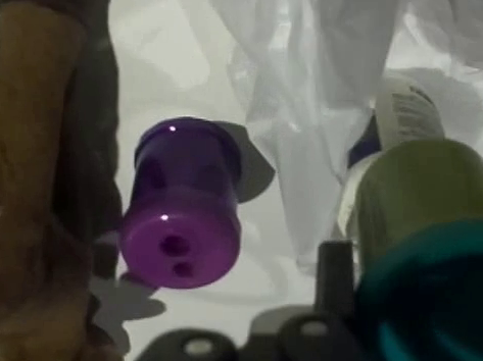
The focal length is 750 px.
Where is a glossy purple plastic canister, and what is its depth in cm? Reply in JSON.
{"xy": [181, 206], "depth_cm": 27.2}
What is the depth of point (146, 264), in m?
0.283
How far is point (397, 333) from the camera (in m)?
0.160
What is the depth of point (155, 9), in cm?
27.8
